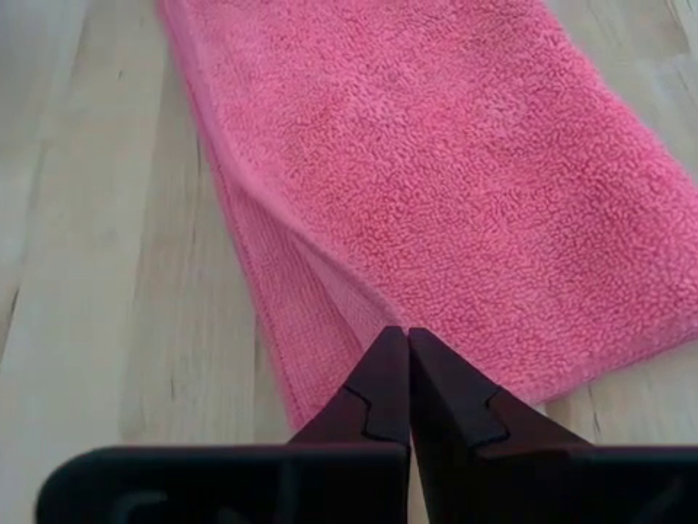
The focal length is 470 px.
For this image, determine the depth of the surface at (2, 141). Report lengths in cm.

Approximately 21.3 centimetres.

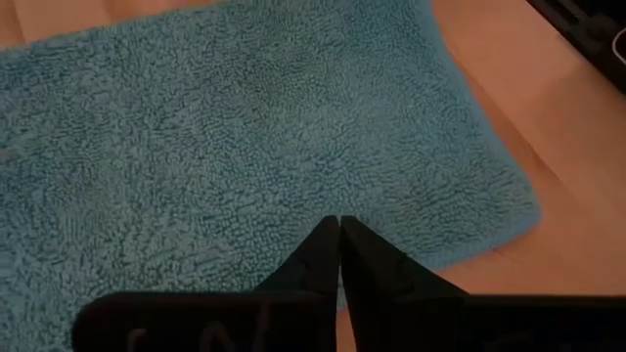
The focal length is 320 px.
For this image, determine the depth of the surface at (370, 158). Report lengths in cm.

Approximately 13.4 centimetres.

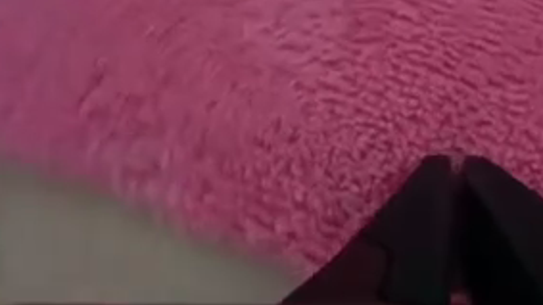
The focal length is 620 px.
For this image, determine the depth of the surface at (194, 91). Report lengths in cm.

Approximately 11.3 centimetres.

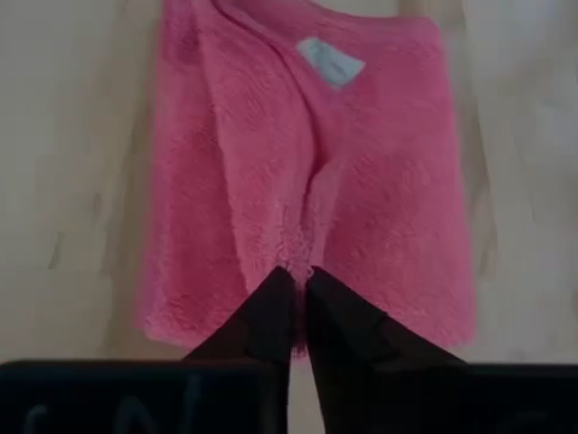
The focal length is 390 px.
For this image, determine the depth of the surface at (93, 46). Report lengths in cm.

Approximately 16.1 centimetres.

